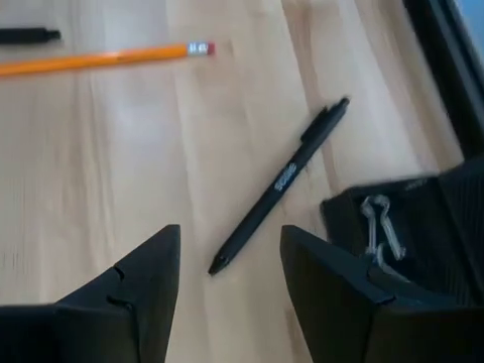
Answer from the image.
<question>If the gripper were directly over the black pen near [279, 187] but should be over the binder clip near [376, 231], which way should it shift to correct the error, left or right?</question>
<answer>right</answer>
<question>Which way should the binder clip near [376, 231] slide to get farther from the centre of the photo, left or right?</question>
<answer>right</answer>
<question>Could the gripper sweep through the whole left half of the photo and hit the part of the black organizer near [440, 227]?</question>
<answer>no</answer>
